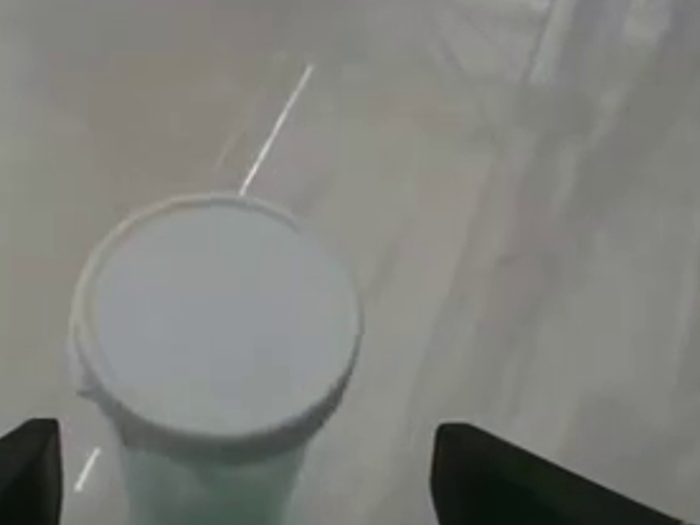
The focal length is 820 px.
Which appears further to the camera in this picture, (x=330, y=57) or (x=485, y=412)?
(x=330, y=57)

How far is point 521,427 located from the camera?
148mm

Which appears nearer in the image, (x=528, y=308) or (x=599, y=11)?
(x=528, y=308)

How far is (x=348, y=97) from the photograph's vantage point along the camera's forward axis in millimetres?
185

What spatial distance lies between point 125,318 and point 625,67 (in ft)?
0.52

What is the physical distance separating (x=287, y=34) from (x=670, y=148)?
0.09m

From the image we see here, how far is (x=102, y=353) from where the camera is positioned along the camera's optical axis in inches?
2.89

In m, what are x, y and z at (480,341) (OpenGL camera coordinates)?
(0.023, -0.014, -0.156)

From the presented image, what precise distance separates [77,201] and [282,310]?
0.09m

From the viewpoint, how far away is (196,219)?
81 mm

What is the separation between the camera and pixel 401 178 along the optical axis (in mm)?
174

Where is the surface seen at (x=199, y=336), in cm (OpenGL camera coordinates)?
(-1.4, -0.7, -7.6)

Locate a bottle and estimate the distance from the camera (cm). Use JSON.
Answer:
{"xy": [211, 396], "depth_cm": 7.2}

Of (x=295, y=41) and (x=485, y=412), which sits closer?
(x=485, y=412)

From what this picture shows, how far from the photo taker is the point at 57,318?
14.2cm

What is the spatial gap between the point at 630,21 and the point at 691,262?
0.07 meters

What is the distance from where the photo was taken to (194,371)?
7.3cm

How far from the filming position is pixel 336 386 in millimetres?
75
